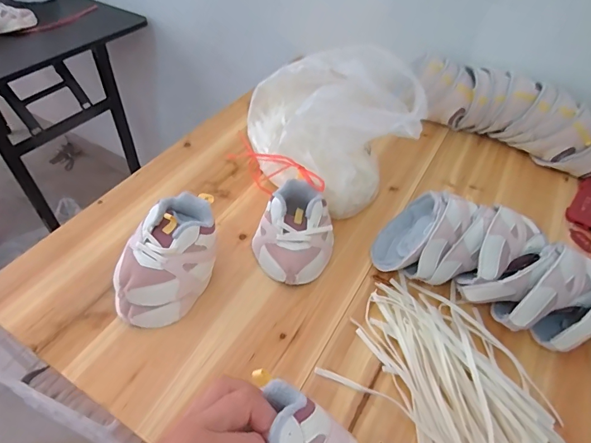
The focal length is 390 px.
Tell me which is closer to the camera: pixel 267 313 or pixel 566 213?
pixel 267 313

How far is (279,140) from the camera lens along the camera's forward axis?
1.808 feet

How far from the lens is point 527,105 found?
65.7cm

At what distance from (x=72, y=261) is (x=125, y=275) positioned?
126mm

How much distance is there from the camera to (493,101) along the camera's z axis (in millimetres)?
683

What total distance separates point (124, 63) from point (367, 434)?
123.2 centimetres

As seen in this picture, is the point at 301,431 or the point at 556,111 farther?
the point at 556,111

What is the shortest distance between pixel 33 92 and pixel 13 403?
87.6cm

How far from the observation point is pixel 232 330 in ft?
1.45

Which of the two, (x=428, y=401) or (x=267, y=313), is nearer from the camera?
(x=428, y=401)

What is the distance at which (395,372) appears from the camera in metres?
0.41

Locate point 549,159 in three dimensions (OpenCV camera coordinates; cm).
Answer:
(43.9, -10.6, 67.7)

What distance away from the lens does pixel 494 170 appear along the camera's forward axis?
67.5 cm

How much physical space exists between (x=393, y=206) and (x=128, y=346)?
40.2cm

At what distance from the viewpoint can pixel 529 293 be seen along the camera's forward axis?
41.4 cm

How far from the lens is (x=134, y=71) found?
1250mm

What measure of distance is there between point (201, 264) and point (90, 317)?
142mm

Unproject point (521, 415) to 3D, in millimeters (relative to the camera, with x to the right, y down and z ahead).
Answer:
(218, 188, 378)

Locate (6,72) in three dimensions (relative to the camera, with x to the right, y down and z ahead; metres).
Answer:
(-0.650, -0.336, 0.872)

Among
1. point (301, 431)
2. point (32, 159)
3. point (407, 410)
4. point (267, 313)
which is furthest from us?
point (32, 159)

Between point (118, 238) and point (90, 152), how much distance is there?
1.57 metres

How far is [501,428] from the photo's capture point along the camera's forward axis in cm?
36.9

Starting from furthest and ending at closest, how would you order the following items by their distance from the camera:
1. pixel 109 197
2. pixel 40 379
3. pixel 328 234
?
pixel 40 379 > pixel 109 197 > pixel 328 234
